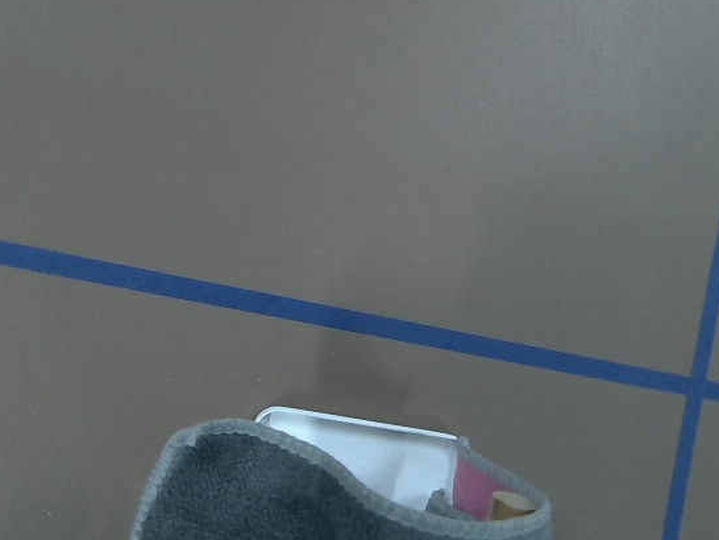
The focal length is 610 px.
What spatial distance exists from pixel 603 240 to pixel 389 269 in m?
0.12

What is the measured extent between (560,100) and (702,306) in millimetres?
135

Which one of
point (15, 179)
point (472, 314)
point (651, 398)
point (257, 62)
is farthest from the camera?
point (651, 398)

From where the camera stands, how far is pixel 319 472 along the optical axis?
176mm

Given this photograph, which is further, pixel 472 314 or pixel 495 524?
pixel 472 314

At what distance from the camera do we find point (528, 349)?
30.9 centimetres

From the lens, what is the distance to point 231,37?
0.907ft

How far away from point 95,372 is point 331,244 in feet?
0.39

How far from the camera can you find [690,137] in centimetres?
33.2

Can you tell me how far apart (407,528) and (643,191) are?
0.787 feet

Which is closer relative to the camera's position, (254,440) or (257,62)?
(254,440)

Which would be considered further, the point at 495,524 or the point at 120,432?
the point at 120,432

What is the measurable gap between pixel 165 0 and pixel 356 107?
0.315 feet

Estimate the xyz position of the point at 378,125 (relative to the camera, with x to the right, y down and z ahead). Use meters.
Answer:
(0.009, -0.068, 0.292)

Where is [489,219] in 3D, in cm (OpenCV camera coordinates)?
(6.4, -2.5, 30.4)

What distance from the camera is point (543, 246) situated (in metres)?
0.31

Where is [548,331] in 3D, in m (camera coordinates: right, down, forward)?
(0.095, 0.031, 0.311)

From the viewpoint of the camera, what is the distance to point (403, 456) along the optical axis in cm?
29.2

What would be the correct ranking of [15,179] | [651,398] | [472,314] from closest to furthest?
[15,179], [472,314], [651,398]

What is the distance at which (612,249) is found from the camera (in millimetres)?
320

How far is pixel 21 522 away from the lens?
254 mm

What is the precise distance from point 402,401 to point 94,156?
0.583 feet

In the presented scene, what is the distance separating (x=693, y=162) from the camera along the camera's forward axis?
0.33m
